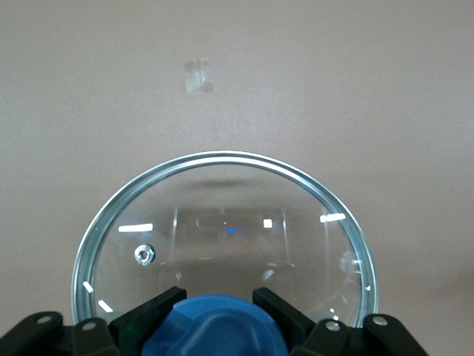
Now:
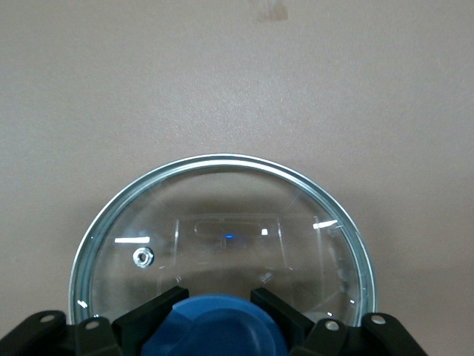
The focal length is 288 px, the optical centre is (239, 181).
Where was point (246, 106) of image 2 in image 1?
[183, 149]
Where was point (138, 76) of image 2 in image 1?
[110, 126]
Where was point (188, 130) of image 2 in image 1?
[143, 163]
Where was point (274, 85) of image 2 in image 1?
[202, 135]
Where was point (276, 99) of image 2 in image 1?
[203, 144]
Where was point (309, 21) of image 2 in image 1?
[227, 93]
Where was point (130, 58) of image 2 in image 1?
[105, 114]
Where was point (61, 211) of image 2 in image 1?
[54, 216]
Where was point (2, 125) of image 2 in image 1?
[15, 156]
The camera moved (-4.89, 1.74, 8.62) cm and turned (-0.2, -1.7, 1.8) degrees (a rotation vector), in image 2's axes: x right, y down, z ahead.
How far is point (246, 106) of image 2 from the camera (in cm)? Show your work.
Same point in image 1: (183, 149)
Lens distortion: small
Corrected for the turn = (183, 149) rotated by (0.2, 1.7, -1.8) degrees = (191, 150)
Shift in x = 191 − 246 = -55 px
Pixels from centre = 191 − 239 = -48 px
Depth = (focal length × move right − pixels from centre × move ahead) ÷ shift = (288 × (-4.89) − (-48) × 8.62) ÷ (-55) = (-1408.32 − (-413.76)) ÷ (-55) = -994.56 ÷ (-55) = 18.1 cm
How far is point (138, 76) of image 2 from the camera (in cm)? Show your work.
Same point in image 1: (110, 126)
Lens distortion: small
Corrected for the turn = (110, 126) rotated by (0.2, 1.7, -1.8) degrees = (118, 130)
Shift in y = 130 − 76 = 54 px
Pixels from centre = 130 − 181 = -51 px
Depth = (focal length × move down − pixels from centre × move ahead) ÷ shift = (288 × 1.74 − (-51) × 8.62) ÷ 54 = (501.12 − (-439.62)) ÷ 54 = 940.74 ÷ 54 = 17.4 cm
